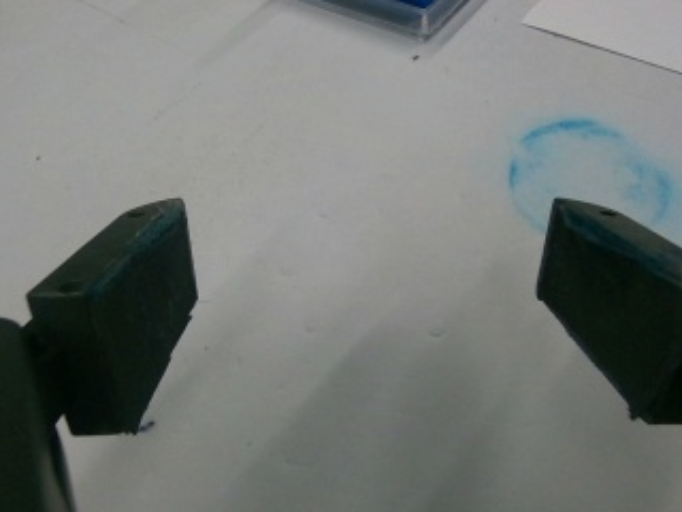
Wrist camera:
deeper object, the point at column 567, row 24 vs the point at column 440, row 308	the point at column 567, row 24
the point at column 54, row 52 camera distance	24.3 centimeters
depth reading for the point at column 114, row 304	7.1 centimeters
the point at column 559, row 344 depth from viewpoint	12.1 centimeters
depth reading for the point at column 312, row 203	16.0 centimeters
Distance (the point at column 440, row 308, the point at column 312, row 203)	5.7 centimeters
